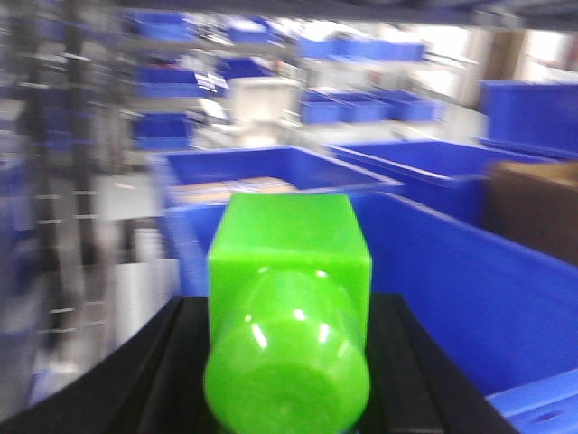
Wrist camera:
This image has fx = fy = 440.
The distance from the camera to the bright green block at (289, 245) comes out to 91 millimetres.
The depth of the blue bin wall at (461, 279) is 524 millimetres.
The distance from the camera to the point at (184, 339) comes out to 97 millimetres.
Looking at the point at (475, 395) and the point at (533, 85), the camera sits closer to the point at (475, 395).
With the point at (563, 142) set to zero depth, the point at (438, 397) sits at -960 millimetres.
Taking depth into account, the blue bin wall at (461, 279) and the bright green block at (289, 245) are 488 millimetres apart.
